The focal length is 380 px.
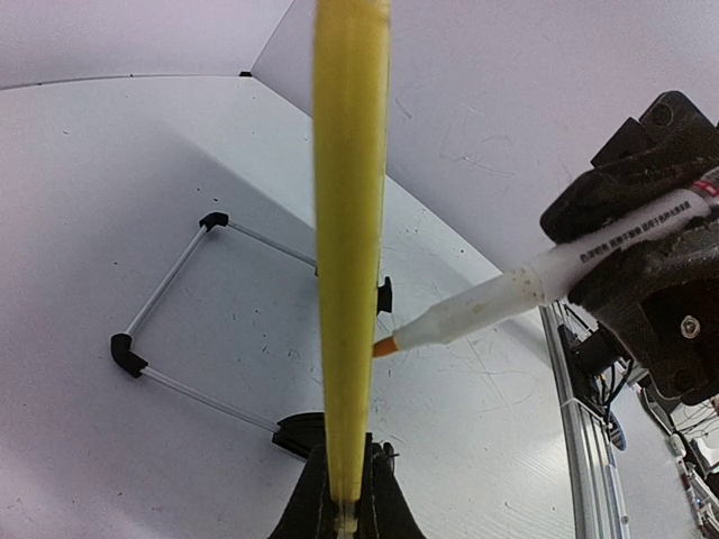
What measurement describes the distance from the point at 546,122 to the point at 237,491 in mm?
682

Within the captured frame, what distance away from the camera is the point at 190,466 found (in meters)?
0.159

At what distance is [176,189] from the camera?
309 millimetres

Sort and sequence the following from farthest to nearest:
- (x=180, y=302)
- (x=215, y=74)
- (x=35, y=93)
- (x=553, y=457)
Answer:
(x=215, y=74) → (x=553, y=457) → (x=35, y=93) → (x=180, y=302)

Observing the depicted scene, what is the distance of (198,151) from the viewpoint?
1.225 ft

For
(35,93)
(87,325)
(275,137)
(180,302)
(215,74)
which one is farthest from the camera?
(215,74)

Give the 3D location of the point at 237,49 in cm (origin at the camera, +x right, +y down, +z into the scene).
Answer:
(-20.8, -39.3, 61.2)

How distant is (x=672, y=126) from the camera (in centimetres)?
7.5

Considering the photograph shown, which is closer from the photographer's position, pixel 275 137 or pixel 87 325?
pixel 87 325

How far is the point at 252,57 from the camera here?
667 millimetres

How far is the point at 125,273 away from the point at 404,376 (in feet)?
0.744

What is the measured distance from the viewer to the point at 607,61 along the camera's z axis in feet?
1.634

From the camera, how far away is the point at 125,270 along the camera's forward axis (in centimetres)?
21.8

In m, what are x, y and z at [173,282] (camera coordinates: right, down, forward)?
(-0.118, 0.013, 0.238)

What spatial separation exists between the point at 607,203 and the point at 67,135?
381mm

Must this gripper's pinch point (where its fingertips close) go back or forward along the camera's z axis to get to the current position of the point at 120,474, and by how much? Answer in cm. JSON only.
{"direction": "forward", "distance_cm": 4.1}

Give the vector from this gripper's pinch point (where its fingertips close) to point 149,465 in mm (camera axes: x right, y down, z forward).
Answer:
(-95, 44, 53)

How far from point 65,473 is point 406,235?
18.62 inches

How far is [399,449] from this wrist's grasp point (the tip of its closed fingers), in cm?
17.2

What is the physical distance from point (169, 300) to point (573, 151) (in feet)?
2.172

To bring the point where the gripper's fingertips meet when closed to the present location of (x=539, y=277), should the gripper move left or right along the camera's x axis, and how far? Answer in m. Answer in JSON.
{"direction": "right", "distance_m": 0.035}

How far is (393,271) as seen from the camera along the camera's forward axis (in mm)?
425

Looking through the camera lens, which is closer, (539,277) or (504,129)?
(539,277)

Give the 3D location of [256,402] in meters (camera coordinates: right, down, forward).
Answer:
(-0.055, 0.082, 0.210)

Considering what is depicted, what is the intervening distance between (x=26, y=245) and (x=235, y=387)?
0.161 m

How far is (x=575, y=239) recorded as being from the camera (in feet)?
0.217

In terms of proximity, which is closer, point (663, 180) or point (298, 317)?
point (663, 180)
